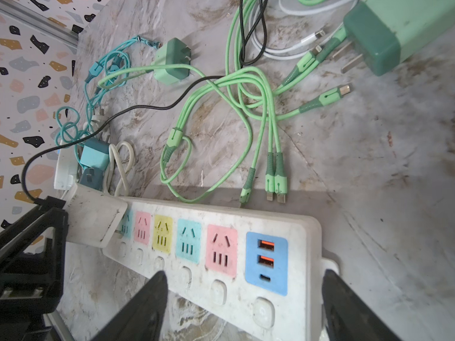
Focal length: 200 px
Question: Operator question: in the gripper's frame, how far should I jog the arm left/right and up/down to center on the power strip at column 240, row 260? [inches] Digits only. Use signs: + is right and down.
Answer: [-0.2, 1.4]

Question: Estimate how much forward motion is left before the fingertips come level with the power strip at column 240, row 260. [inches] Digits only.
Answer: 1.6

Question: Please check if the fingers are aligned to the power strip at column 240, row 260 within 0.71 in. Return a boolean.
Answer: False

